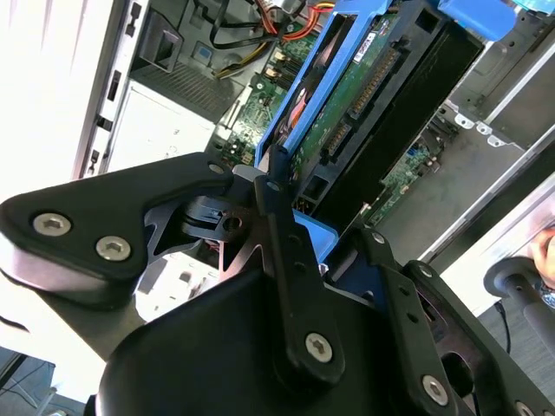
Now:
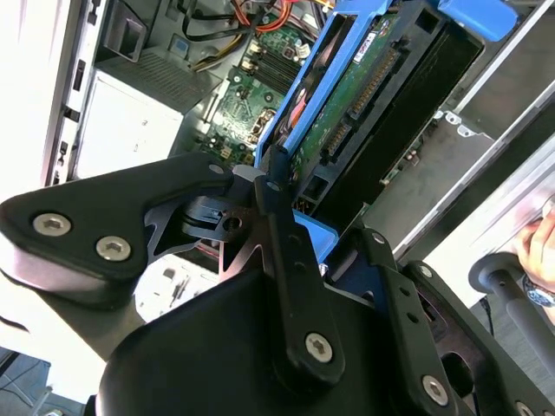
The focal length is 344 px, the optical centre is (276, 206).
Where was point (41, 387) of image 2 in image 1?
[45, 388]
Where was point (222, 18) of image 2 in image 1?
[246, 26]
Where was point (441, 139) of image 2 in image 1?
[463, 146]
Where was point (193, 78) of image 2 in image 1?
[218, 85]
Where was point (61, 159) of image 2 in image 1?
[91, 168]
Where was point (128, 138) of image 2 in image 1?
[159, 146]
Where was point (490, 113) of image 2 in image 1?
[518, 123]
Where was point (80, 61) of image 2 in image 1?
[115, 72]
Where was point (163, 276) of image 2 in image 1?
[179, 280]
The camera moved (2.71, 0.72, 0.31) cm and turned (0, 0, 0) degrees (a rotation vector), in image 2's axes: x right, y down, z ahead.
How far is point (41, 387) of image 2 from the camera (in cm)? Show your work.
In image 1: (45, 388)
Lens distortion: small
Corrected for the turn = (45, 388) rotated by (0, 0, 0) degrees = (45, 388)
Shift in x = 45 − 41 = 4 px, too small to triangulate
Depth ≈ 217.5 cm
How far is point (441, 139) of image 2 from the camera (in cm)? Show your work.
In image 1: (463, 146)
Lens distortion: small
Corrected for the turn = (463, 146) rotated by (0, 0, 0) degrees = (463, 146)
Shift in x = 463 − 441 = 22 px
Pixels from centre = 463 − 276 = 187 px
Depth = (focal length × move right − pixels from centre × move ahead) ÷ shift = (344 × 2.71 − 187 × 0.31) ÷ 22 = (932.24 − 57.97) ÷ 22 = 874.27 ÷ 22 = 39.7 cm
